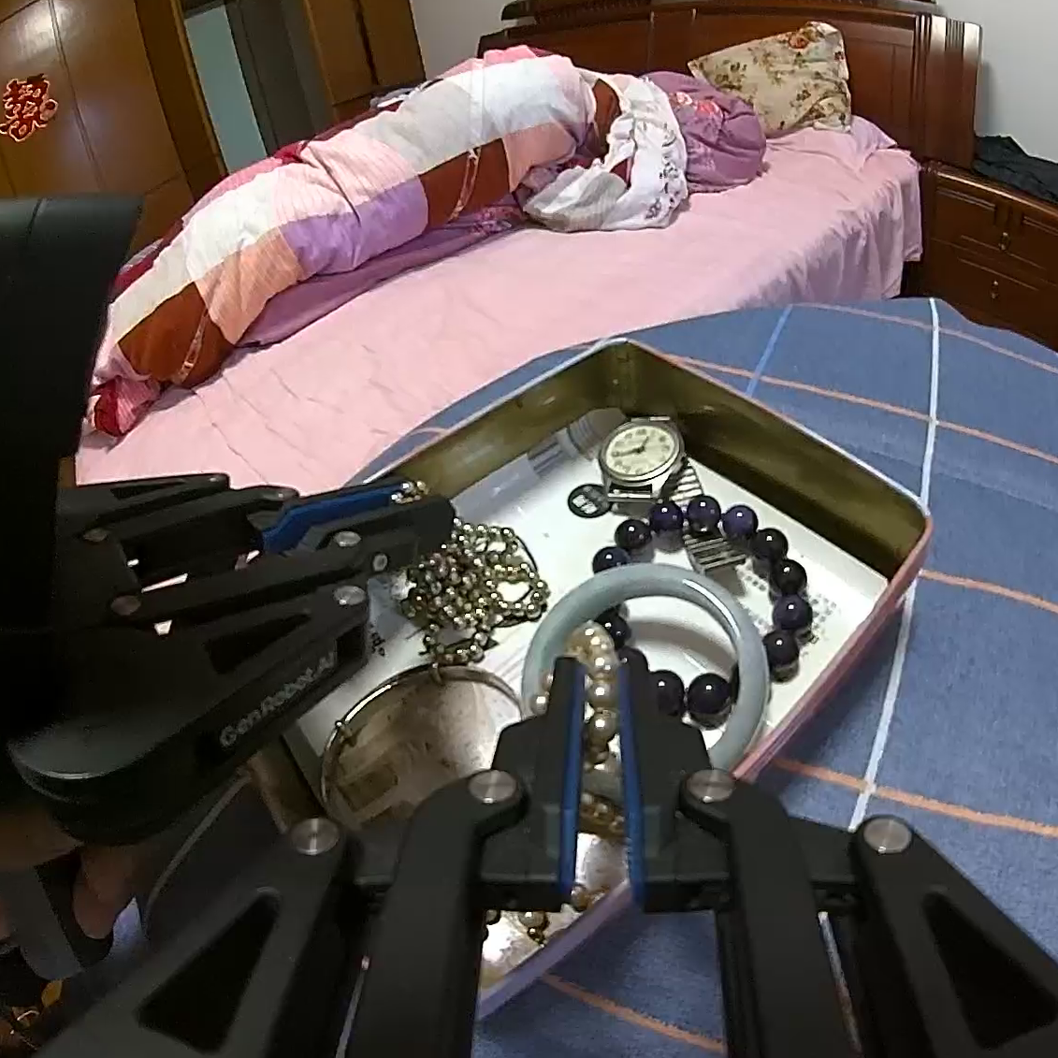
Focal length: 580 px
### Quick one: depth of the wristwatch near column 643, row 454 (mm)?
226 mm

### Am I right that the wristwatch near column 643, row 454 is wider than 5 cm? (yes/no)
No

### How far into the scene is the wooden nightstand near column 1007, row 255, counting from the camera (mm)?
1093 mm

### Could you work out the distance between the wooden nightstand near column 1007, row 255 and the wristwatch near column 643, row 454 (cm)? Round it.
155 cm

